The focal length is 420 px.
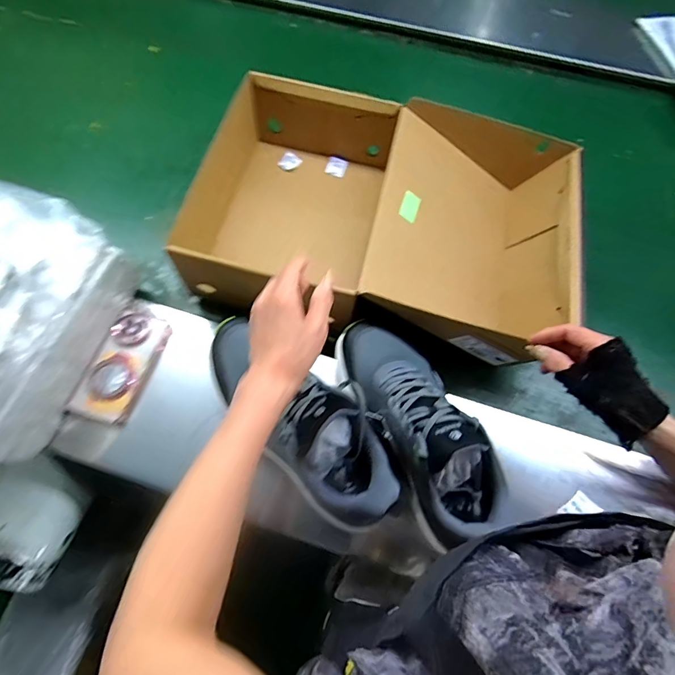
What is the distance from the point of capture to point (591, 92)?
960mm

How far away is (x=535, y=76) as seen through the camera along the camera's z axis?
0.971 metres

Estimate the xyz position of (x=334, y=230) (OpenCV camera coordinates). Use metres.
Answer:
(-0.006, -0.217, 0.852)

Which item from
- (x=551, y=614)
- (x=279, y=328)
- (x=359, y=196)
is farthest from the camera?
(x=359, y=196)

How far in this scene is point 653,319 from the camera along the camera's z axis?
2.340 feet

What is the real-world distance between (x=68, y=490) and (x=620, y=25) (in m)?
1.474

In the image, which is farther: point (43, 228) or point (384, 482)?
point (43, 228)

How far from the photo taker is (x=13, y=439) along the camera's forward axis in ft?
1.647

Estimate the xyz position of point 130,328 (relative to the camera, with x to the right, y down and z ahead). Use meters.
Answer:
(-0.298, -0.013, 0.606)

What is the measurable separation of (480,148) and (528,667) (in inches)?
29.79

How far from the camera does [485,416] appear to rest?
58.3 cm

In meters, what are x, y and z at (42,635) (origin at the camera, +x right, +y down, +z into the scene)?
(-0.553, 0.557, 0.786)

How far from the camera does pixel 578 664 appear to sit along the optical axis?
154 mm

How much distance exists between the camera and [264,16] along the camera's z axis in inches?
41.02

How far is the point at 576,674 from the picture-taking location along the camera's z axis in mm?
153

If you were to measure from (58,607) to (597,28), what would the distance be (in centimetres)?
172.1

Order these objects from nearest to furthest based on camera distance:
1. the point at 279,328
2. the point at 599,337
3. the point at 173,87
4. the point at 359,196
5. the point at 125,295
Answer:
the point at 279,328
the point at 599,337
the point at 125,295
the point at 359,196
the point at 173,87

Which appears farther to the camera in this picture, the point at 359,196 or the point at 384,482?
the point at 359,196

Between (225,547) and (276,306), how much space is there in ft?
0.614

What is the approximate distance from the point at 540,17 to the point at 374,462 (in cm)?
120.9

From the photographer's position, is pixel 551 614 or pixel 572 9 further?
pixel 572 9

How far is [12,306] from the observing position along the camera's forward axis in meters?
0.476

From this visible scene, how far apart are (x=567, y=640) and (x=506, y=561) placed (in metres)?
0.094
